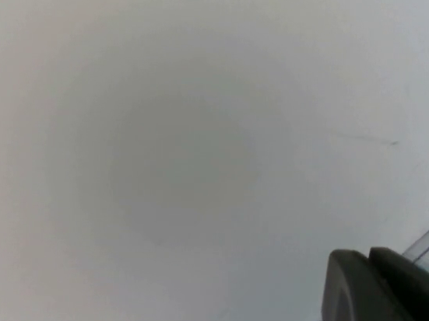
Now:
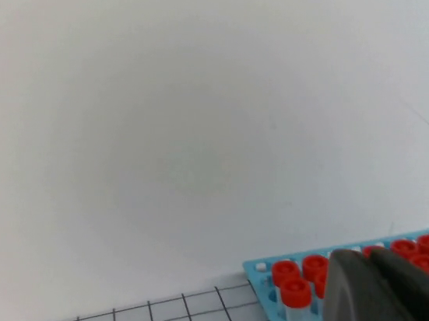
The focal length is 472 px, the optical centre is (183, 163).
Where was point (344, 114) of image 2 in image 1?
[258, 191]
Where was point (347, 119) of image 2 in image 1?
[265, 194]
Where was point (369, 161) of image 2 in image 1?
[311, 229]
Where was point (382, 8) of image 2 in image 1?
[257, 35]
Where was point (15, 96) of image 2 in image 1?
out of view
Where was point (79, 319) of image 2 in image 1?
out of view
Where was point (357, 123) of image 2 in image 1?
[280, 194]
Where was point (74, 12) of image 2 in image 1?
out of view
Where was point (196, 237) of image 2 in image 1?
out of view
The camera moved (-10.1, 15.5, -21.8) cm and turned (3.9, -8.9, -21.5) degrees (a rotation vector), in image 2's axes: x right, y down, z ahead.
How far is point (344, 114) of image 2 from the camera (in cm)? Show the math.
Same point in image 1: (258, 191)
Lens distortion: small
With the camera's turn undone = (258, 191) rotated by (-3.9, 8.9, 21.5) degrees = (312, 265)
Parallax in y = 265 − 114 = 151 px
Pixels from centre = 265 − 163 = 102 px
Depth = (focal length × move down − pixels from centre × move ahead) ÷ parallax = (472 × 15.5 − 102 × (-21.8)) ÷ 151 = (7316 − (-2223.6)) ÷ 151 = 9539.6 ÷ 151 = 63.2 cm
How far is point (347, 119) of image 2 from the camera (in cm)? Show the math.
Same point in image 1: (265, 194)
Lens distortion: small
With the camera's turn undone = (265, 194) rotated by (-3.9, 8.9, 21.5) degrees = (318, 271)
Parallax in y = 271 − 119 = 152 px
Pixels from centre = 271 − 163 = 108 px
Depth = (focal length × move down − pixels from centre × move ahead) ÷ parallax = (472 × 15.5 − 108 × (-21.8)) ÷ 152 = (7316 − (-2354.4)) ÷ 152 = 9670.4 ÷ 152 = 63.6 cm
